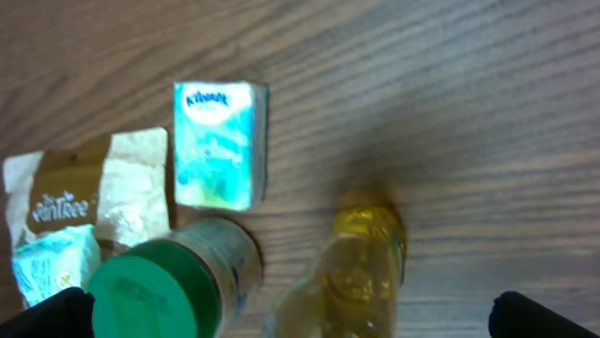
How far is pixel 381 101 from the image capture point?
0.752ft

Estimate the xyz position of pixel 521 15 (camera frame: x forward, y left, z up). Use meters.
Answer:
(0.204, -0.115, 0.080)

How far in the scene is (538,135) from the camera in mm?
208

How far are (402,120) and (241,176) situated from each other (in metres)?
0.10

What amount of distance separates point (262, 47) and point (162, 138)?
0.302 feet

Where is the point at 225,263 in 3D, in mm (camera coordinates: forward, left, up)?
(220, 41, -52)

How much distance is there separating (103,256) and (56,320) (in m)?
0.18

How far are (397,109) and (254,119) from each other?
0.08 m

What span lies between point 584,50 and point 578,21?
0.01m

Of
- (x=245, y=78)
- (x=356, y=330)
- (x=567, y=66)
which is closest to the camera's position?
(x=356, y=330)

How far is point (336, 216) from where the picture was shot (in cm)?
24.5

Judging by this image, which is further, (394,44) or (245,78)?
(245,78)

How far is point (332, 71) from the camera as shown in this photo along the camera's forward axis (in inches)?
9.25

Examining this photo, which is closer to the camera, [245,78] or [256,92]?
[256,92]

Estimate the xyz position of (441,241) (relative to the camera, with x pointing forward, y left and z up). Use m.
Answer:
(0.229, -0.082, -0.042)

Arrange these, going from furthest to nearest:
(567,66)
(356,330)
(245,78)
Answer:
(245,78) → (567,66) → (356,330)

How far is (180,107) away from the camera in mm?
235

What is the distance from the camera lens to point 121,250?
259 mm

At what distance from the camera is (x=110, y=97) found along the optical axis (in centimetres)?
28.2

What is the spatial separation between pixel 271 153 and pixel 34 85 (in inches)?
7.80

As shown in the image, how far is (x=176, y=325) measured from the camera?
18.7cm

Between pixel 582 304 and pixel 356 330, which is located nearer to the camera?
pixel 356 330

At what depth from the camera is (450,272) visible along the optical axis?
0.752 ft
